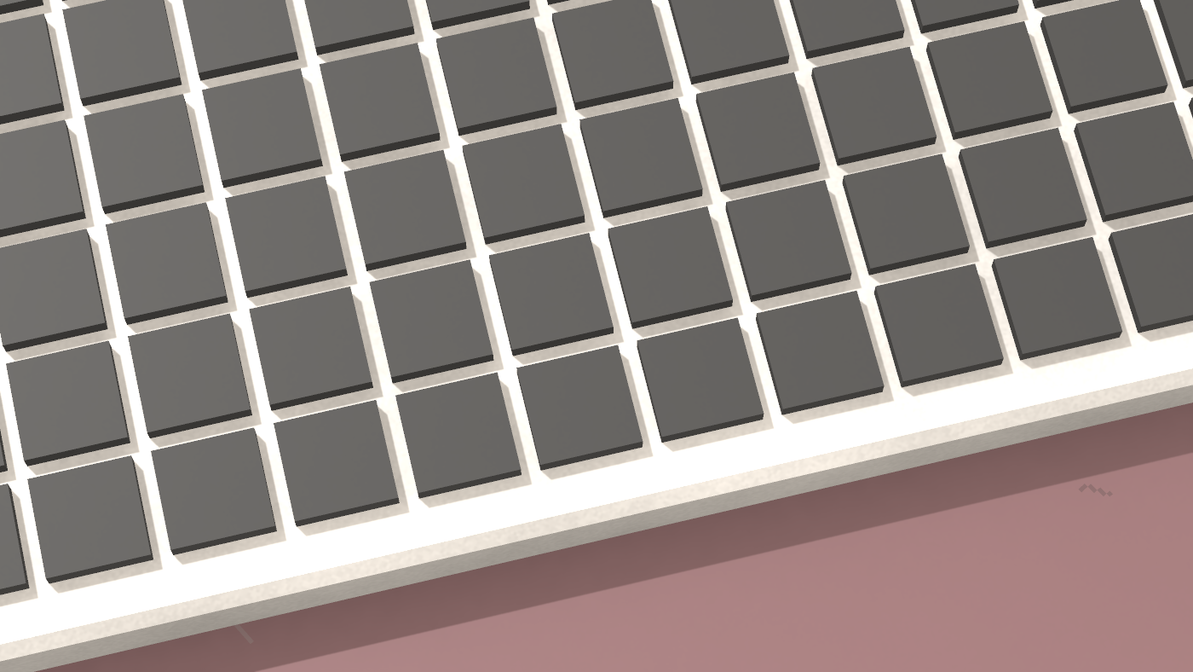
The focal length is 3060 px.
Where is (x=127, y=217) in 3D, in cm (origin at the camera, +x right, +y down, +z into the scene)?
(-7.4, -1.9, 48.0)

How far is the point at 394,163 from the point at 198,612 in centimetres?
7.7

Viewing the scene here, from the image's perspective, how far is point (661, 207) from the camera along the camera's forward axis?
48.1cm

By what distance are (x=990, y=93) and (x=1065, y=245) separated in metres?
0.028

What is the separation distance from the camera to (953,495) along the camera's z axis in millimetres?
480

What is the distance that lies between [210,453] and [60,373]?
27mm

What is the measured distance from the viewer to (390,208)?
47.8 cm

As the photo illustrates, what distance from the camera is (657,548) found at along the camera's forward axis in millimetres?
477

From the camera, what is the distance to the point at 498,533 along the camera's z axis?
464 mm

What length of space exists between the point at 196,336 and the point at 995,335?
12.3cm

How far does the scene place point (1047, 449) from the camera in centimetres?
48.2

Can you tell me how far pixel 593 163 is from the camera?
48.0 cm

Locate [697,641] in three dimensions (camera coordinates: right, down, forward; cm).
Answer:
(1.6, 4.7, 47.2)

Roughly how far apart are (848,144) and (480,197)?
5.8 centimetres

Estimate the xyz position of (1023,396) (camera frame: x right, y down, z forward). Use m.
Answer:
(0.066, 0.009, 0.470)

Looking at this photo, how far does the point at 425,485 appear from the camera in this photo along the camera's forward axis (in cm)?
46.2

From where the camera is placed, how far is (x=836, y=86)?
48.4cm

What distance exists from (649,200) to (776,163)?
0.069 ft
